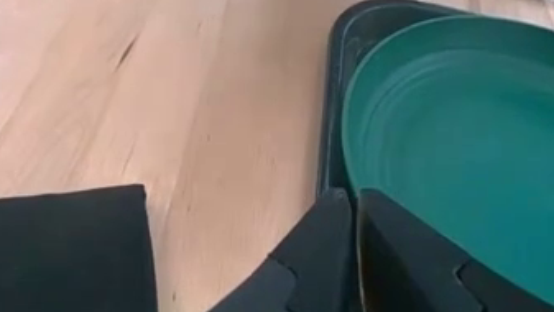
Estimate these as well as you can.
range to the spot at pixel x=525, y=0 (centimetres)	44.7
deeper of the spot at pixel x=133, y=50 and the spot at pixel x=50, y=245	spot at pixel x=133, y=50
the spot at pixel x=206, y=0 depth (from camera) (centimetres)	37.4
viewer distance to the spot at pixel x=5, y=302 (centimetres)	22.4
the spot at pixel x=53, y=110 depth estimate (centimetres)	29.4
